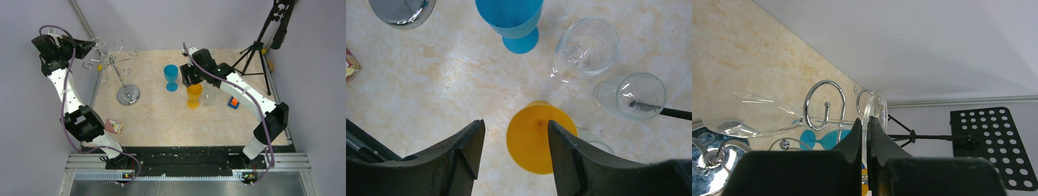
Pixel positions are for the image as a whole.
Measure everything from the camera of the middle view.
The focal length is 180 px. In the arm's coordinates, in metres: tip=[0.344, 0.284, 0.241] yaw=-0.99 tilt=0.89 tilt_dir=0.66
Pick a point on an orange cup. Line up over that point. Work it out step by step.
Orange cup: at (535, 141)
Spot straight below the gripper: (519, 117)
Gap right in the picture ≈ 0.019 m
Gap up in the picture ≈ -0.028 m
Picture right, in the arm's axes = (cos(yaw), sin(yaw)) = (cos(-0.99), sin(-0.99)) = (0.549, -0.836)
Picture up, in the arm's axes = (-sin(yaw), cos(yaw)) = (0.836, 0.549)
Move = gap right · picture right + gap up · picture up = 0.019 · (0.549, -0.836) + (-0.028) · (0.836, 0.549) = (-0.013, -0.031) m
Goal = tip + move = (0.344, 0.284) + (-0.013, -0.031) = (0.331, 0.253) m
Distance to move = √((-0.013)² + (-0.031)²) = 0.034 m
Already lined up (within 0.02 m)? 0.034 ≥ 0.02, so no
